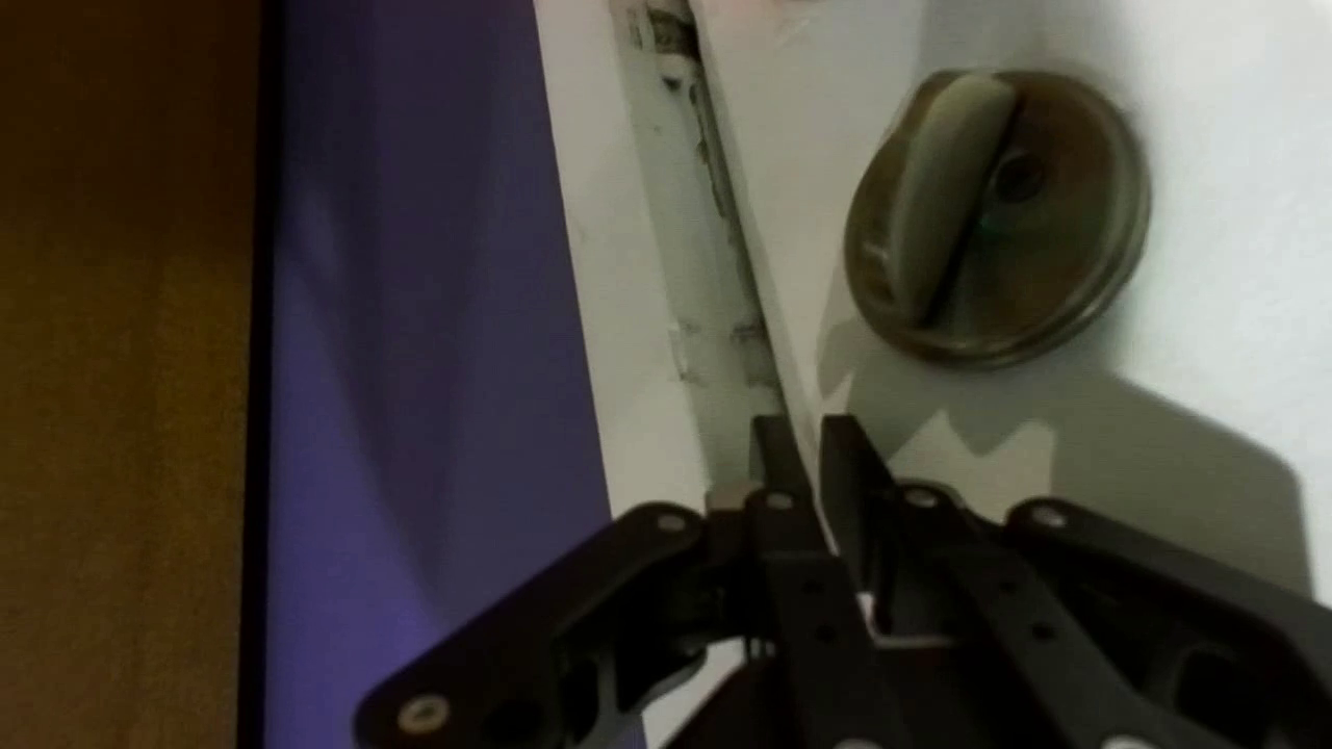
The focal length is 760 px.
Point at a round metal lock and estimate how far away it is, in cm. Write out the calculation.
Location: (1061, 249)
Endpoints: (934, 361), (1066, 74)
Size in the image = √((1066 − 934)² + (361 − 74)²) = 316 px
Actual size ≈ 6.1 cm
Distance = focal length × actual size / size in the image = 760 × 6.1 / 316 = 14.7 cm
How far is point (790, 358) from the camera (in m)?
0.199
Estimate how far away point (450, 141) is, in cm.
36.4
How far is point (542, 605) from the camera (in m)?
0.100
